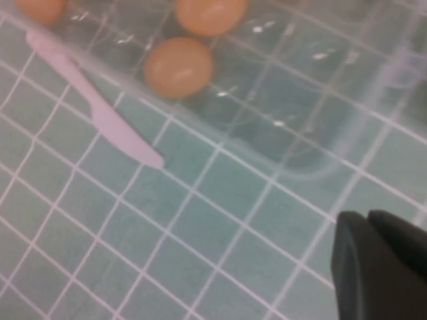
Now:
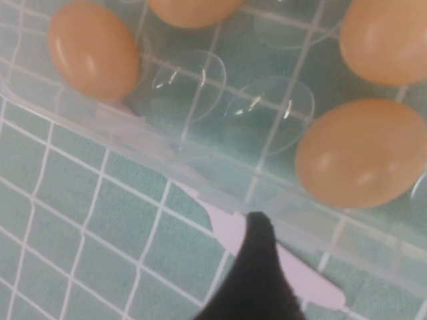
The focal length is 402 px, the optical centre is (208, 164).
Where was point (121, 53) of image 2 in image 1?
out of view
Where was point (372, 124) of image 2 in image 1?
[184, 46]
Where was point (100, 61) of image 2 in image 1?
out of view
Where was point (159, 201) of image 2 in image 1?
[59, 96]
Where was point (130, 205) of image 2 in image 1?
[37, 98]
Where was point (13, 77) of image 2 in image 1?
out of view
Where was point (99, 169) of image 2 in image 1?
[19, 71]
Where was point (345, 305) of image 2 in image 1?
[164, 167]
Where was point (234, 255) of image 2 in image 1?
[103, 135]
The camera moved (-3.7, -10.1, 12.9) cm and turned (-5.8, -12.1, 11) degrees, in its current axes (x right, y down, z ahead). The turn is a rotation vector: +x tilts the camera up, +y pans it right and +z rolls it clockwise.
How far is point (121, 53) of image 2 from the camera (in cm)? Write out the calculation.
Same point in image 1: out of view, so can't triangulate
Estimated depth ≈ 19.0 cm
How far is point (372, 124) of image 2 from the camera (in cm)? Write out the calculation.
Same point in image 1: (184, 46)
Lens distortion: small
With the camera's turn undone = (184, 46) rotated by (5.8, 12.1, -11) degrees = (242, -1)
Disparity in x = 242 - 372 = -130 px
Pixels from centre = 242 - 208 = 34 px
Depth = (focal length × move right - pixels from centre × move ahead) / disparity = (402 × (-3.7) - 34 × 12.9) / (-130) = (-1487.4 - 438.6) / (-130) = -1926 / (-130) = 14.8 cm
